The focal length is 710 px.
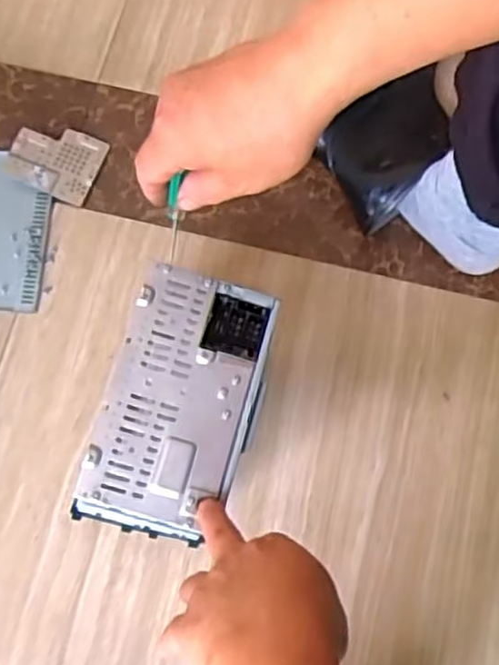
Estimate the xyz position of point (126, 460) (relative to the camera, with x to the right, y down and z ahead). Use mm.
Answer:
(-84, 88, 487)

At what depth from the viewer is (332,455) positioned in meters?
0.69

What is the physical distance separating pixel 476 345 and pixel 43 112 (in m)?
0.53

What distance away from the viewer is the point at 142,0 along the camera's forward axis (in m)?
0.82

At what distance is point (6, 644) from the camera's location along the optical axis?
0.64 metres

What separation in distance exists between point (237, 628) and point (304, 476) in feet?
1.22

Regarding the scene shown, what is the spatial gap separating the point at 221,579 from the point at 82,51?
644 millimetres

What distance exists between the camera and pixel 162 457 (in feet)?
1.61

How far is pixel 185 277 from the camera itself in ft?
1.72

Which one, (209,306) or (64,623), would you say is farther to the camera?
(64,623)

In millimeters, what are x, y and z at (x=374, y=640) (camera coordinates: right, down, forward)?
(114, 278, 641)

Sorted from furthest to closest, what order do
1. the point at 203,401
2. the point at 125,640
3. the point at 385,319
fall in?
the point at 385,319 > the point at 125,640 > the point at 203,401

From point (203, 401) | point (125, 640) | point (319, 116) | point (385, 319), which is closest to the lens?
point (319, 116)

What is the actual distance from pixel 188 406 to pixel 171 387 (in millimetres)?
18

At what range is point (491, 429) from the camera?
69.5 centimetres

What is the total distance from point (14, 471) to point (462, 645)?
0.45m

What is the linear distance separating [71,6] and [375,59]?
2.023 feet

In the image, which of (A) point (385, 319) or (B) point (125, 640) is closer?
(B) point (125, 640)

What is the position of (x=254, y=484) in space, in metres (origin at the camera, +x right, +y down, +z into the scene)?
(0.004, 0.147, 0.685)

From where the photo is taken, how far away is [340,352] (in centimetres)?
71.2

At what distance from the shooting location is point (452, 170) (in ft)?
2.11

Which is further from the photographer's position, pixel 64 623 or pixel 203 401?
pixel 64 623

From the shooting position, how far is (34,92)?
0.79 meters
